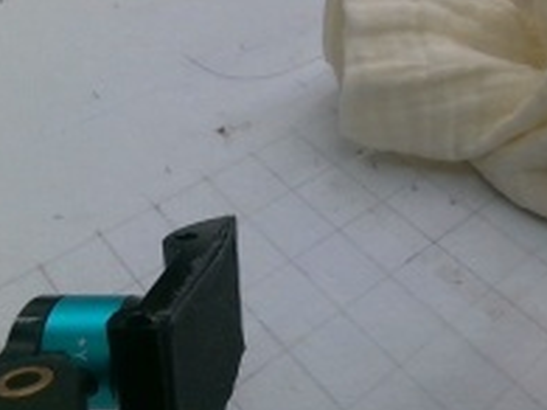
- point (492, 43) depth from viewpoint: 20.1 cm
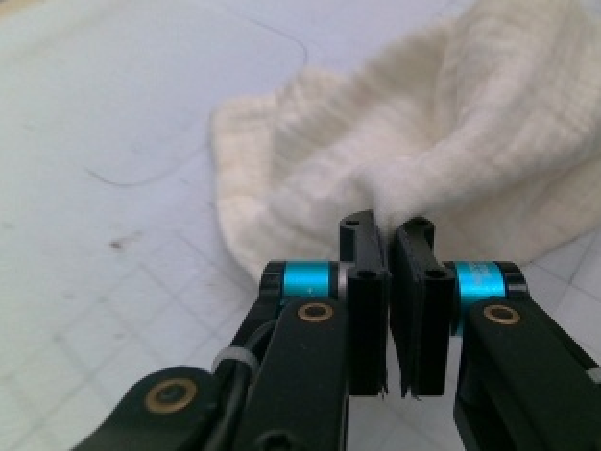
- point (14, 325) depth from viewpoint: 17.7 cm
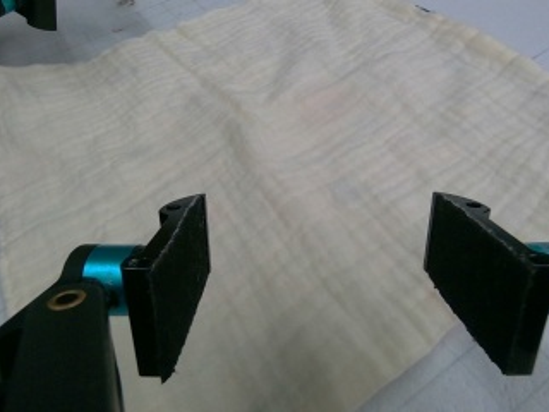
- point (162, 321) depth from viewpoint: 6.9 cm
